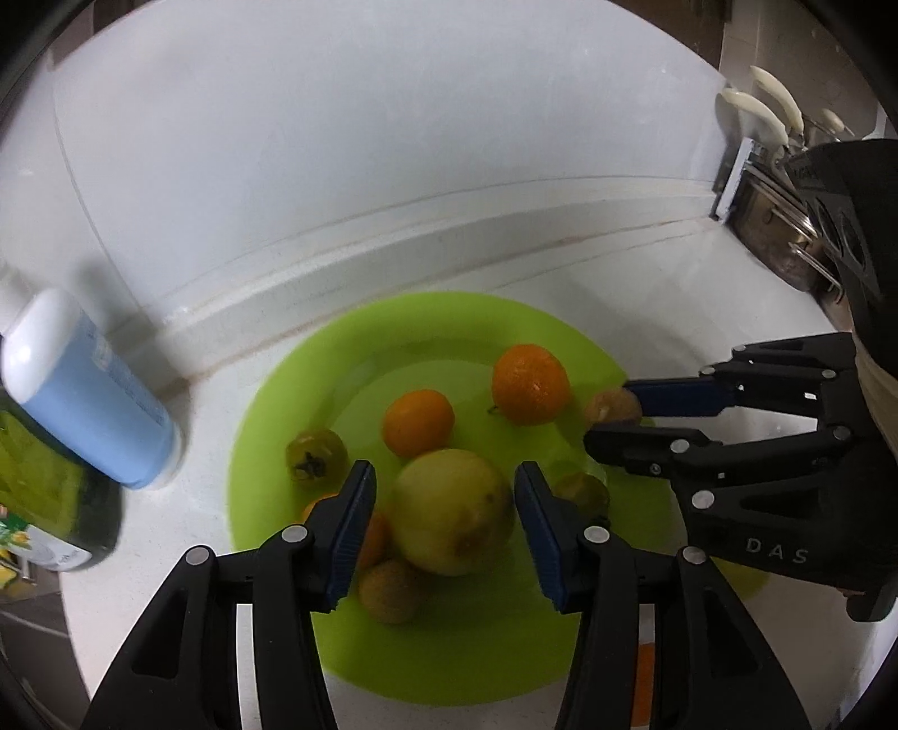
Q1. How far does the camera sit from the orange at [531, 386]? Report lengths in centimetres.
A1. approx. 15.5 centimetres

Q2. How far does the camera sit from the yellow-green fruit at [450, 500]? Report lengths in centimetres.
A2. approx. 10.7 centimetres

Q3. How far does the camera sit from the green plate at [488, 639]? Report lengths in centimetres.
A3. approx. 11.2 centimetres

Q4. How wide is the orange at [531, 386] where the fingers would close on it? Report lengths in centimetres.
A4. approx. 3.9 centimetres

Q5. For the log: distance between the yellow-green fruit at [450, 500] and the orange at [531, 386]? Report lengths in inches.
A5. approx. 2.8 inches

